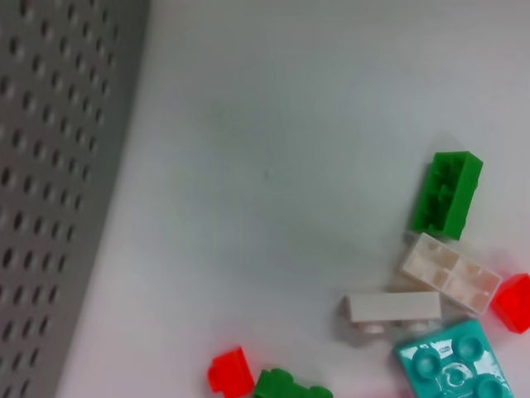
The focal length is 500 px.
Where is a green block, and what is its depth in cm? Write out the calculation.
Location: (447, 196)
Edge pixels: (433, 235), (459, 152)
Apparent span = √((459 − 433)² + (235 − 152)²) = 87 px
Physical span ≈ 3.2 cm
Depth = focal length × physical span / apparent span = 500 × 3.2 / 87 = 18.4 cm
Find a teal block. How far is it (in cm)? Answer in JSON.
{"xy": [451, 365], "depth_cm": 18.0}
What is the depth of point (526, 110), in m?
0.20
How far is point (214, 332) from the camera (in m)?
0.20
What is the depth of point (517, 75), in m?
0.20
